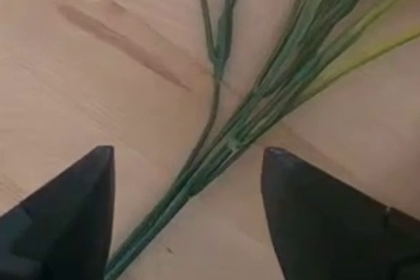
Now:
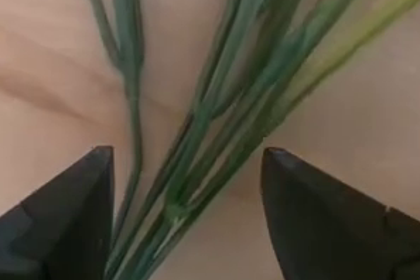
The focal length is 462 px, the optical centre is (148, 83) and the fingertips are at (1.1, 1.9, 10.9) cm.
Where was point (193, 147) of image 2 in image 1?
[249, 111]
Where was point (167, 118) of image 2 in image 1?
[235, 95]
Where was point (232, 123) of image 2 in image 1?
[273, 101]
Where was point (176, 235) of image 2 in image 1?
[232, 158]
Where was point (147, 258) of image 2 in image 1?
[213, 168]
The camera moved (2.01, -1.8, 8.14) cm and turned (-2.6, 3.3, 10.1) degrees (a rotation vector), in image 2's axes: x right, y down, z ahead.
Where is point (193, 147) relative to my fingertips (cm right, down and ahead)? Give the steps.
Same point in image 1: (249, 111)
Lens distortion: small
Corrected for the turn = (249, 111) rotated by (2.6, -3.3, -10.1) degrees = (223, 74)
Parallax in y = 74 - 147 = -73 px
Pixels from centre = 74 - 83 = -9 px
Depth = (focal length * move down - pixels from centre * move ahead) / parallax = (462 * (-1.8) - (-9) * 8.14) / (-73) = (-831.6 - (-73.26)) / (-73) = -758.34 / (-73) = 10.4 cm
Right of the camera = (x - centre x) * depth / focal length = (193 - 148) * 10.4 / 462 = 1.0 cm
Down from the camera = (y - centre y) * depth / focal length = (147 - 83) * 10.4 / 462 = 1.4 cm
Offset = (right, down, depth) - fingertips = (1.0, 1.4, 10.4) - (1.1, 1.9, 10.9) = (-0.1, -0.5, -0.5) cm
Would the fingertips close on that exact spot? yes
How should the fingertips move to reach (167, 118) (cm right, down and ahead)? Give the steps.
Same point in image 1: (235, 95)
Lens distortion: small
Corrected for the turn = (235, 95) rotated by (2.6, -3.3, -10.1) degrees = (207, 61)
Parallax in y = 61 - 118 = -57 px
Pixels from centre = 61 - 83 = -22 px
Depth = (focal length * move down - pixels from centre * move ahead) / parallax = (462 * (-1.8) - (-22) * 8.14) / (-57) = (-831.6 - (-179.08)) / (-57) = -652.52 / (-57) = 11.4 cm
Right of the camera = (x - centre x) * depth / focal length = (167 - 148) * 11.4 / 462 = 0.5 cm
Down from the camera = (y - centre y) * depth / focal length = (118 - 83) * 11.4 / 462 = 0.9 cm
Offset = (right, down, depth) - fingertips = (0.5, 0.9, 11.4) - (1.1, 1.9, 10.9) = (-0.6, -1.0, 0.5) cm
Would the fingertips close on that exact spot? maybe
